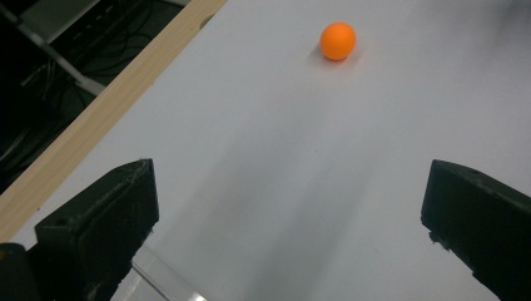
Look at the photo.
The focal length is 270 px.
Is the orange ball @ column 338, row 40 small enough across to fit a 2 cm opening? no
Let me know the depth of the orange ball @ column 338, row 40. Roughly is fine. That's 30 cm.
